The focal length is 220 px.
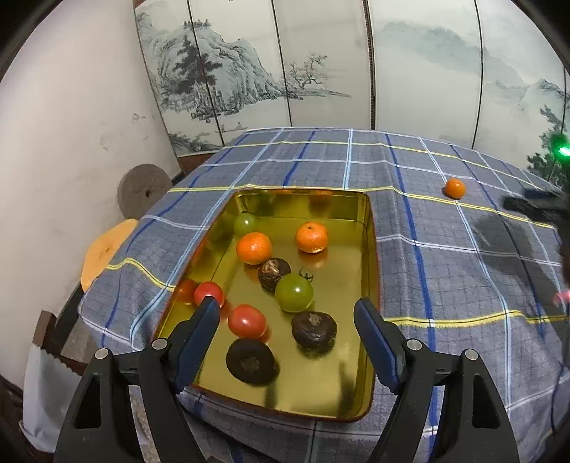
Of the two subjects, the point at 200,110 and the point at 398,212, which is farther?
the point at 200,110

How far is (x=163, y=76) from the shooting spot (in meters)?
1.001

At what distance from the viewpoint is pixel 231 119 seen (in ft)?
3.916

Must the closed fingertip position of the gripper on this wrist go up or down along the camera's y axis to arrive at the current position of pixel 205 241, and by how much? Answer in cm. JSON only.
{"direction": "up", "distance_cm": 3.4}

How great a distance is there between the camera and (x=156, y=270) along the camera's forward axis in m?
0.263

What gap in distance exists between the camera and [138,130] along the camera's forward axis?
46.86 inches

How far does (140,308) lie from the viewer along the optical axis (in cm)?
20.1

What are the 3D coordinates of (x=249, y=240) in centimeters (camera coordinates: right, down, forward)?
(-4.0, 0.0, 23.7)

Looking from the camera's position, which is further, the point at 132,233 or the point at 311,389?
the point at 132,233

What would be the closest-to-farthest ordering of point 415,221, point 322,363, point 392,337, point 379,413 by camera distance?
point 392,337
point 379,413
point 322,363
point 415,221

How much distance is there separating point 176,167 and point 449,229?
189.5 cm

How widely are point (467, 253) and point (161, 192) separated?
5.685ft

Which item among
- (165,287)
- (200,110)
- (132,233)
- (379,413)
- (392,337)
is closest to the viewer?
(392,337)

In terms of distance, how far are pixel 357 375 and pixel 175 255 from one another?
274 mm

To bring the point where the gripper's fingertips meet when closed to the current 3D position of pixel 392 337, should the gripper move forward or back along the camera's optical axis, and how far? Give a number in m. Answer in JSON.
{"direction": "back", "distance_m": 0.056}

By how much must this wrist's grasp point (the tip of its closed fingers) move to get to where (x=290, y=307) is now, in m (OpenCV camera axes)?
(0.005, 0.026, 0.061)

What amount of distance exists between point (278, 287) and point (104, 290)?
0.290m

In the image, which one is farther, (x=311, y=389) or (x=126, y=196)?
(x=126, y=196)

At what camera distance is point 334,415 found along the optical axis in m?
0.133

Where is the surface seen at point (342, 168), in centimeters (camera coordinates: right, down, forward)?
(11.0, -13.8, 39.1)

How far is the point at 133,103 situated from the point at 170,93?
31.0cm

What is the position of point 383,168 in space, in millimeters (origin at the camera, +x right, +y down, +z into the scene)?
(187, -138, 372)

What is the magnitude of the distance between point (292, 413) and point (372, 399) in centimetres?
5.0

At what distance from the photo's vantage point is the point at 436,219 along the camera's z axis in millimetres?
265

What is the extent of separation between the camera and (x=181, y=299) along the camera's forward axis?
189mm

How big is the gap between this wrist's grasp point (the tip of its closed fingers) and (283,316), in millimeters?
86

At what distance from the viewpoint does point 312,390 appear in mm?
152
